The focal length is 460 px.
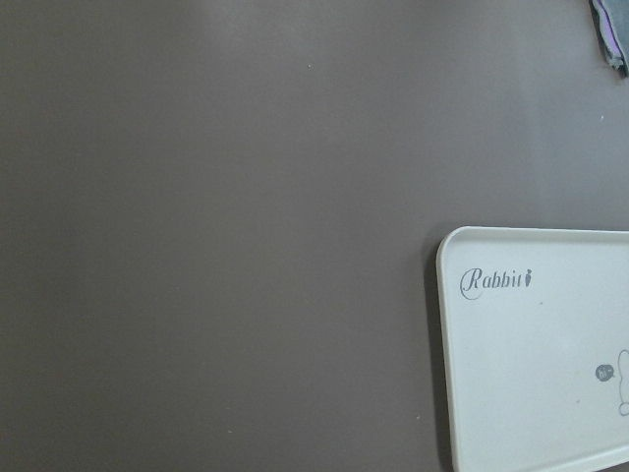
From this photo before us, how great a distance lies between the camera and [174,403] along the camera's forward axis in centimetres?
29.0

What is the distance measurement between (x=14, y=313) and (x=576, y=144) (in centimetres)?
53.6

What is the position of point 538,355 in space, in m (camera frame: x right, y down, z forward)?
(0.204, 0.107, 0.417)

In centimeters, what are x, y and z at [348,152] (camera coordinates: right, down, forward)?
(2.8, -7.1, 37.9)

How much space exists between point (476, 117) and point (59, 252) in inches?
14.79

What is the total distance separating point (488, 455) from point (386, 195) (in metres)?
0.230

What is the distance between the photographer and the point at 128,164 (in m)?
0.307

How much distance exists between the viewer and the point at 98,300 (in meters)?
0.284

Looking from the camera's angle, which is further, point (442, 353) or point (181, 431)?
point (442, 353)

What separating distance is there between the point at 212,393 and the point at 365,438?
11.9 centimetres

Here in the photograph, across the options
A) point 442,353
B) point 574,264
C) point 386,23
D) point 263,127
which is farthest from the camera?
point 574,264

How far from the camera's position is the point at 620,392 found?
0.450 m

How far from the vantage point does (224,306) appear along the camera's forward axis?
1.030 feet

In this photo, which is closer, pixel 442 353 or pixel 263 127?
pixel 263 127

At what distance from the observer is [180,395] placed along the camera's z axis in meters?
0.292

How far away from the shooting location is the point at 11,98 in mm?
286

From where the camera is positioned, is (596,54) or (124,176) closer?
(124,176)

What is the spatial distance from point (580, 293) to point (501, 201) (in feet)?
0.412

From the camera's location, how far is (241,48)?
35.6 centimetres

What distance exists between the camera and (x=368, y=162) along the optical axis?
0.385 m

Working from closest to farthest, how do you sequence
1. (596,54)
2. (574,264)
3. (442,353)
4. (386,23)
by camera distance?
(442,353)
(386,23)
(574,264)
(596,54)

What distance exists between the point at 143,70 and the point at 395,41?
228 mm

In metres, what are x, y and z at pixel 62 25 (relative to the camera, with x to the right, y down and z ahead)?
(-0.170, -0.144, 0.307)
